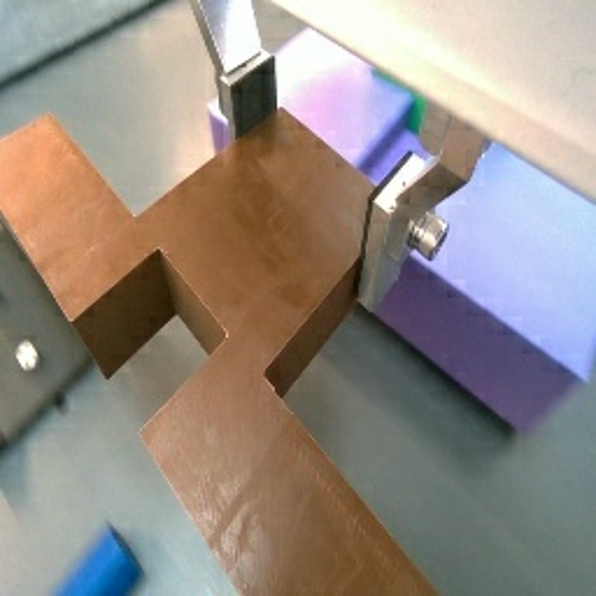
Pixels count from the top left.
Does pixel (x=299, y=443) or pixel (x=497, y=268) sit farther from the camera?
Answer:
pixel (x=497, y=268)
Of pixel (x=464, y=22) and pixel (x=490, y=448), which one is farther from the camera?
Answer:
pixel (x=490, y=448)
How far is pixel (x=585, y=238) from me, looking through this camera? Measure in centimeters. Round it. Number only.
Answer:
19
